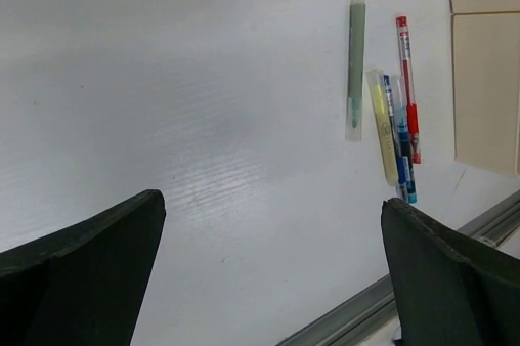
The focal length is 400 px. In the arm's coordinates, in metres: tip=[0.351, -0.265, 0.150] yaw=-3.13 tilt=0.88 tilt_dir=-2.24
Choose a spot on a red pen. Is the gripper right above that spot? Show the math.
Red pen: pixel (401, 20)
Spot straight below the gripper: (149, 143)
Offset right in the picture ~ 0.226 m
Offset up in the picture ~ 0.086 m
Picture right, in the arm's axes = (cos(yaw), sin(yaw)) = (cos(-3.13), sin(-3.13)) = (-1.000, -0.012)
Picture up, in the arm's axes = (-sin(yaw), cos(yaw)) = (0.012, -1.000)
Move = offset right * picture right + offset up * picture up = 0.226 * (-1.000, -0.012) + 0.086 * (0.012, -1.000) = (-0.225, -0.089) m
New position = tip + move = (0.351, -0.265) + (-0.225, -0.089) = (0.126, -0.354) m
Distance to move = sqrt((-0.225)**2 + (-0.089)**2) = 0.242 m
Lined up (within 0.02 m)? 0.242 >= 0.02, so no
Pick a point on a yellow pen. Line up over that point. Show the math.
Yellow pen: pixel (381, 111)
Spot straight below the gripper: (149, 143)
Offset right in the picture ~ 0.207 m
Offset up in the picture ~ 0.008 m
Picture right, in the arm's axes = (cos(yaw), sin(yaw)) = (cos(-3.13), sin(-3.13)) = (-1.000, -0.012)
Picture up, in the arm's axes = (-sin(yaw), cos(yaw)) = (0.012, -1.000)
Move = offset right * picture right + offset up * picture up = 0.207 * (-1.000, -0.012) + 0.008 * (0.012, -1.000) = (-0.207, -0.010) m
New position = tip + move = (0.351, -0.265) + (-0.207, -0.010) = (0.144, -0.275) m
Distance to move = sqrt((-0.207)**2 + (-0.010)**2) = 0.207 m
Already lined up (within 0.02 m)? 0.207 >= 0.02, so no
